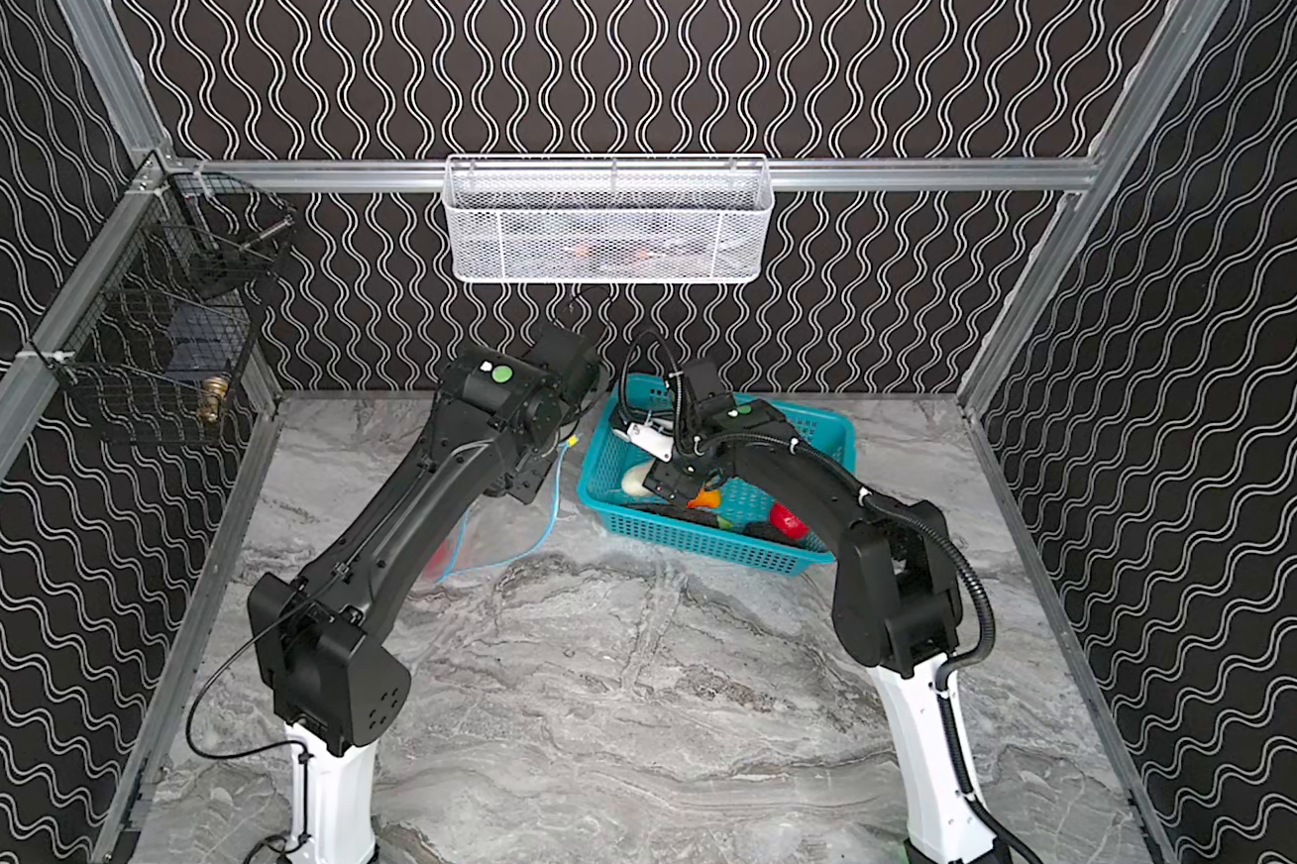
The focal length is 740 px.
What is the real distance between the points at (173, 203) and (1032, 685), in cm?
123.4
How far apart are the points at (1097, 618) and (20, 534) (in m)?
1.257
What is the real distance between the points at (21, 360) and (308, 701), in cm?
47.6
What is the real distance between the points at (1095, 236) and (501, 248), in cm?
78.6
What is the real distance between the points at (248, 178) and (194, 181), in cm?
6.4
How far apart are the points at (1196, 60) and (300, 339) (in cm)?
121.4
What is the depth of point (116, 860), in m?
0.819
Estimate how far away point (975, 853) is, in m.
0.657
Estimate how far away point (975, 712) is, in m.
0.899
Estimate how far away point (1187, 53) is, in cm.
81.8
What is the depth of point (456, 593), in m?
1.002
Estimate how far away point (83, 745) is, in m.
0.820
